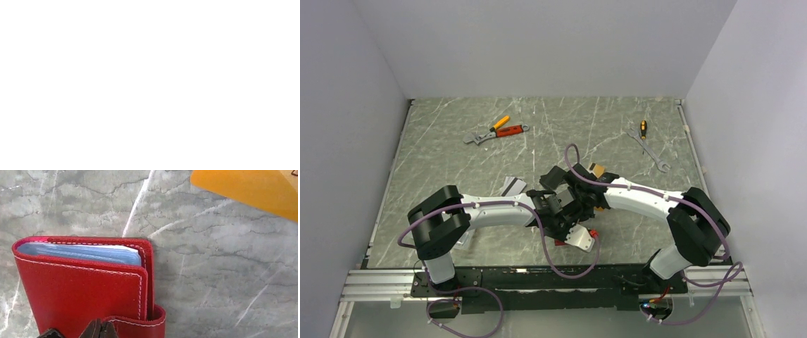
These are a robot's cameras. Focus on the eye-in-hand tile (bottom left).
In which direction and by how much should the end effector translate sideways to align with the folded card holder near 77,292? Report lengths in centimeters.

left: 1.3

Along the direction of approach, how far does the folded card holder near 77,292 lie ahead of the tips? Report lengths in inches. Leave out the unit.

0.6

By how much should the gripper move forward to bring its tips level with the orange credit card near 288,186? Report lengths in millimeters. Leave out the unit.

22

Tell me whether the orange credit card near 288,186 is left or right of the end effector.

right

